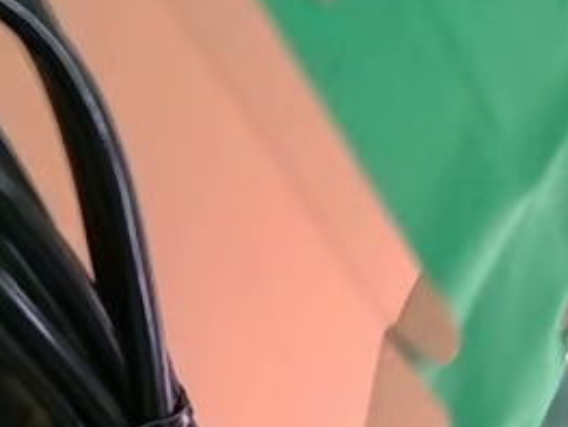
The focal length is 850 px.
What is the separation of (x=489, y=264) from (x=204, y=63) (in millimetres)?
233

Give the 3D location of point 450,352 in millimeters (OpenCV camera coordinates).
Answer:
(87, 74, 447)

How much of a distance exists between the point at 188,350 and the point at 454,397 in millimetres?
227

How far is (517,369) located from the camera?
1.653ft

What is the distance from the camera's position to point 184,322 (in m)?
0.273

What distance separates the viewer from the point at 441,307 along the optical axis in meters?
0.453

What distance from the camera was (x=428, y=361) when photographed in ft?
1.419

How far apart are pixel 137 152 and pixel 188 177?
0.089 ft

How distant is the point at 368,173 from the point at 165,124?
152 mm

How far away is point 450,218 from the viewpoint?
1.578 feet

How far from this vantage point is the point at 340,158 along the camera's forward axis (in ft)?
1.360

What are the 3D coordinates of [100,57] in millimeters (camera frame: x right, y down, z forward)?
(-62, -52, 289)

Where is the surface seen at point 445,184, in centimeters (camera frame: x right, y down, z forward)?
(8.9, -1.5, 48.5)

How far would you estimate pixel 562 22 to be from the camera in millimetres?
615

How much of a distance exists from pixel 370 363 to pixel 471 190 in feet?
0.519

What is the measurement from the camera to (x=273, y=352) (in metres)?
0.314

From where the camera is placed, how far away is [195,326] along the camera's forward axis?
277 mm

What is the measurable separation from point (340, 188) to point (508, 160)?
0.170 m
